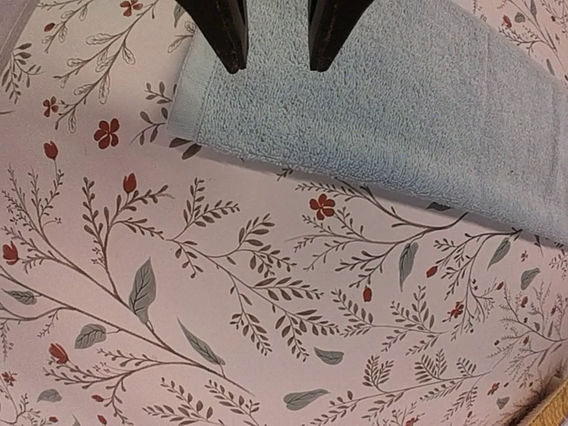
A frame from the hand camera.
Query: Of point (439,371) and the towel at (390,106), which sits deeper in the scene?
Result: point (439,371)
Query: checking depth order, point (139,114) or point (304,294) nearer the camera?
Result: point (139,114)
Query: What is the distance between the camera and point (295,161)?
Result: 6.4 inches
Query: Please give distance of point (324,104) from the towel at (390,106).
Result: 1.7 inches
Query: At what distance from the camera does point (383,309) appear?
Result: 7.3 inches
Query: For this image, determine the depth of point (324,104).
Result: 6.3 inches
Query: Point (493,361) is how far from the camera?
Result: 8.6 inches
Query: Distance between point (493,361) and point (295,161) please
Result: 10.4 inches
